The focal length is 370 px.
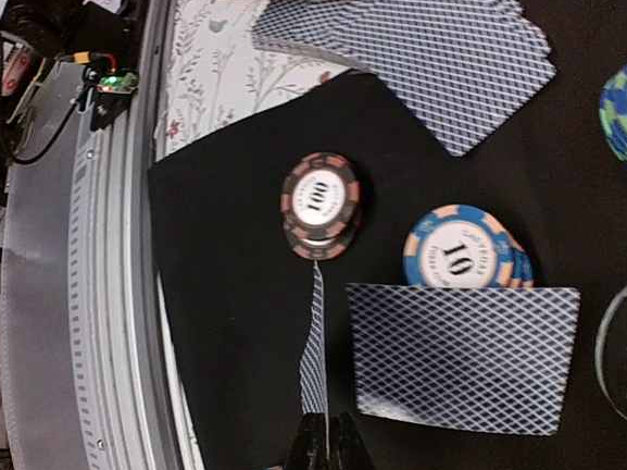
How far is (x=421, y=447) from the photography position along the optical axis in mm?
132

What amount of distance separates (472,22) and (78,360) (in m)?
0.393

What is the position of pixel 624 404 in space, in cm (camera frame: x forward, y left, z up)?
(9.1, -11.2, -6.1)

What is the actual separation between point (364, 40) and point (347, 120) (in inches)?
1.61

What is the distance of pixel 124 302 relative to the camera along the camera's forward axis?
10.13 inches

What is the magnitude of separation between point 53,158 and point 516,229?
518 mm

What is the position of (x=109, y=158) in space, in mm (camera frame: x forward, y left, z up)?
(309, 193, 72)

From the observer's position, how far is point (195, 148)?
20.8cm

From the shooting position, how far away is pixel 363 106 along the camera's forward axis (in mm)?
172

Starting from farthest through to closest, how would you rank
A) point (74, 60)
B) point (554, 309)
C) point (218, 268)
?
point (74, 60)
point (218, 268)
point (554, 309)

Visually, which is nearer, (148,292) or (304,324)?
(304,324)

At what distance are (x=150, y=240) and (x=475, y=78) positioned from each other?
9.45 inches

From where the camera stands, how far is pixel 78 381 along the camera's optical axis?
0.286 meters

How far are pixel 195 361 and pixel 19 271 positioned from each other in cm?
45.4

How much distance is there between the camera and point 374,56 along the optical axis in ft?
0.523

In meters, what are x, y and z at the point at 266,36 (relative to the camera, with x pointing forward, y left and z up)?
(0.187, 0.027, 0.111)

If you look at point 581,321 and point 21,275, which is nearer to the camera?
point 581,321

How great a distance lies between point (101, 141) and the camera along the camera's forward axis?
1.052 ft

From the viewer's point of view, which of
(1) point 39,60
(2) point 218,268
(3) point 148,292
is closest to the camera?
(2) point 218,268

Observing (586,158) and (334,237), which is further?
(334,237)

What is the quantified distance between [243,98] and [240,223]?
83 mm

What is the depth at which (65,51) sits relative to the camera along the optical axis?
27.7 centimetres

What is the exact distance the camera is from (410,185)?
0.154 metres
